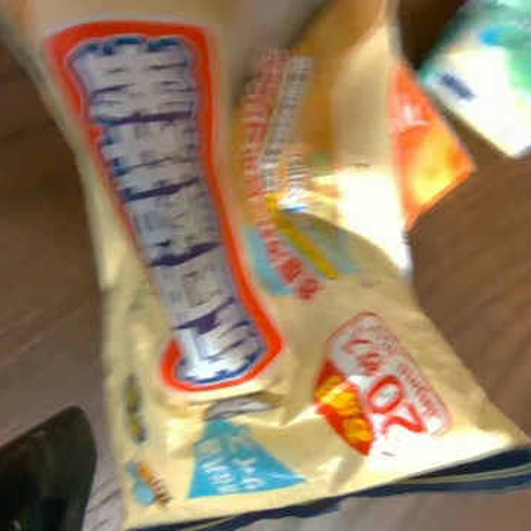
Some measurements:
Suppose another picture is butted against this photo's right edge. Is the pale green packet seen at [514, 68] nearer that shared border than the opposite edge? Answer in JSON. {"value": "yes"}
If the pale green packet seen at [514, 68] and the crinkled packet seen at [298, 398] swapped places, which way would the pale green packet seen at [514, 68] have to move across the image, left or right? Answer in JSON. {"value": "left"}
